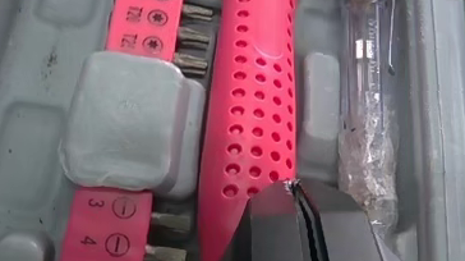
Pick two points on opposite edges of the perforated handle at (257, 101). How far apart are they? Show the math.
Real size ≈ 2.1 cm
Opposite edges: (208, 99), (295, 104)
Size in the image = √((295 - 208)² + (104 - 99)²) = 87 px
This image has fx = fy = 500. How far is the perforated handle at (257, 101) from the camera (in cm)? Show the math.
Depth = focal length · real size / size in the image = 500 · 2.1 / 87 = 12.1 cm
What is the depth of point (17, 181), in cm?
11.1
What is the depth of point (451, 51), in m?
0.139
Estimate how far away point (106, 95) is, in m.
0.111
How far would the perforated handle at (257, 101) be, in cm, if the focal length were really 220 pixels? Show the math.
Depth = focal length · real size / size in the image = 220 · 2.1 / 87 = 5.3 cm
